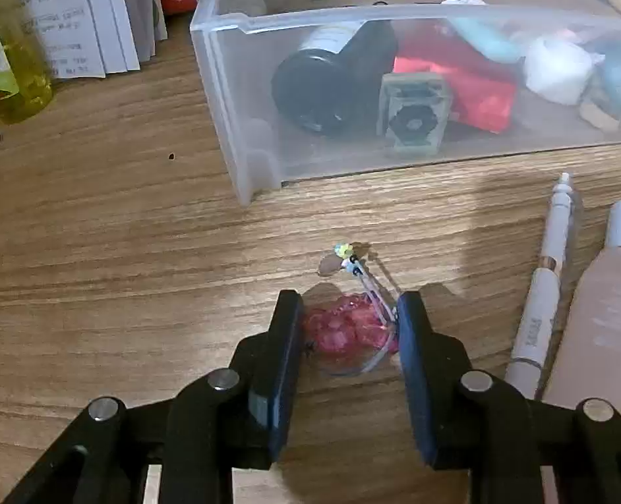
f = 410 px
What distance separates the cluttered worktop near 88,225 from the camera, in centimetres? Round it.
about 16 centimetres
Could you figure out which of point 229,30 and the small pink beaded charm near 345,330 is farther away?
the small pink beaded charm near 345,330
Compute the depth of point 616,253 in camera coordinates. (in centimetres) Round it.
about 12 centimetres
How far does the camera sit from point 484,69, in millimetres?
about 120 millimetres
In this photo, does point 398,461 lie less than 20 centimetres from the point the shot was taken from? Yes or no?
yes
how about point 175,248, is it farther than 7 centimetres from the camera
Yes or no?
yes
